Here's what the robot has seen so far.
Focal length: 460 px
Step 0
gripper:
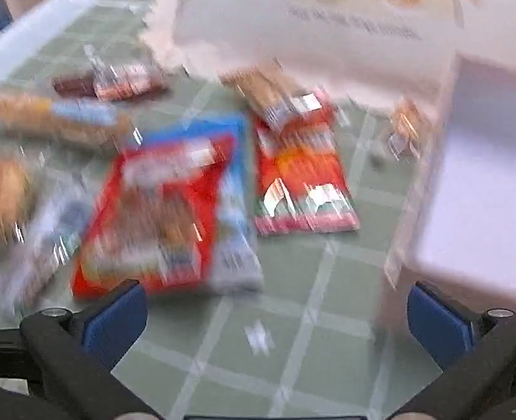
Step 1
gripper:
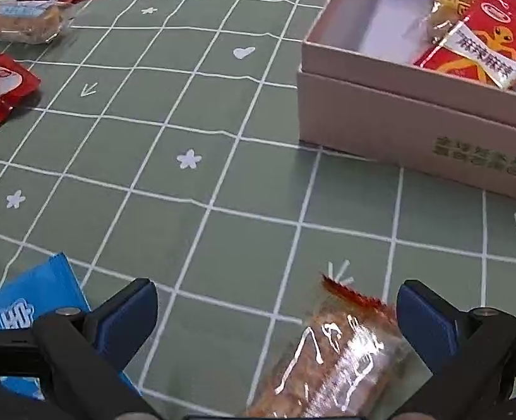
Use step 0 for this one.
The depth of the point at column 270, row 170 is 33.1 cm.
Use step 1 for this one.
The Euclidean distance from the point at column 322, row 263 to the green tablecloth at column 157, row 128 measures 13.5 cm.
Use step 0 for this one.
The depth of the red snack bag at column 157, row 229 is 27.2 cm.
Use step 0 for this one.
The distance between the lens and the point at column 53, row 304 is 27.8 cm.
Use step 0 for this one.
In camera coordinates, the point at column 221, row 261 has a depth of 27.4 cm.
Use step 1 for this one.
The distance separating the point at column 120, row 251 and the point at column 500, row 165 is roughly 20.2 cm.
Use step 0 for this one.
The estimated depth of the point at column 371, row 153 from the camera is 35.0 cm.
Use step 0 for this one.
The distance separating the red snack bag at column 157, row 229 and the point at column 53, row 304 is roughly 8.8 cm.
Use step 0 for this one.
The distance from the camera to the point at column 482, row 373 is 6.8 cm.
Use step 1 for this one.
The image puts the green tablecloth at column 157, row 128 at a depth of 28.6 cm.
